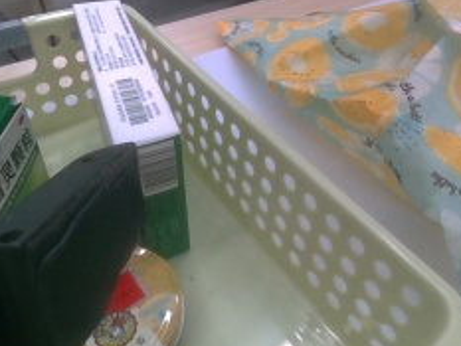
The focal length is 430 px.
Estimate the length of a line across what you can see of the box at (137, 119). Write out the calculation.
Physical span ≈ 16.1 cm
Opposite edges: (97, 3), (183, 252)
Span in the image = √((183 − 97)² + (252 − 3)²) = 263 px
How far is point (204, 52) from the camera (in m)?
0.449
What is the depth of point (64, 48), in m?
0.284
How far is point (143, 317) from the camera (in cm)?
19.7
